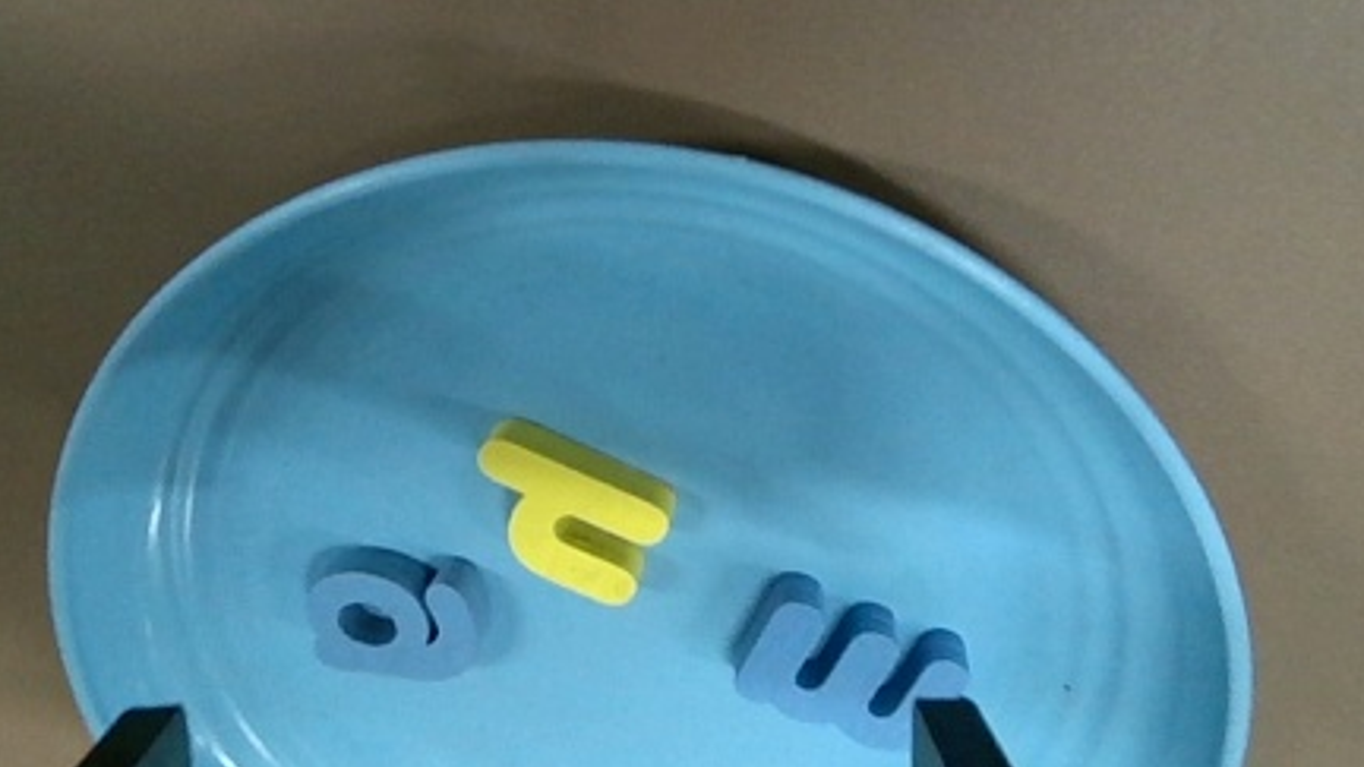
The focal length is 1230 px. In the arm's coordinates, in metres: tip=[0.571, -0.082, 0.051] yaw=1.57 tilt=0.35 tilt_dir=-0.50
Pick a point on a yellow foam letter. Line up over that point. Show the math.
Yellow foam letter: at (588, 512)
Going straight down, the gripper lands at: (609, 532)
Error right in the image ≈ -0.003 m
Error up in the image ≈ 0.004 m
Image right, in the arm's axes = (cos(yaw), sin(yaw)) = (cos(1.57), sin(1.57)) = (0.001, 1.000)
Image up, in the arm's axes = (-sin(yaw), cos(yaw)) = (-1.000, 0.001)
Move = error right · image right + error up · image up = -0.003 · (0.001, 1.000) + 0.004 · (-1.000, 0.001) = (-0.004, -0.003) m
New position = tip + move = (0.571, -0.082) + (-0.004, -0.003) = (0.567, -0.085) m
Length of the move = √((-0.004)² + (-0.003)²) = 0.005 m
Lined up to begin with (within 0.02 m)? 0.005 < 0.02, so yes
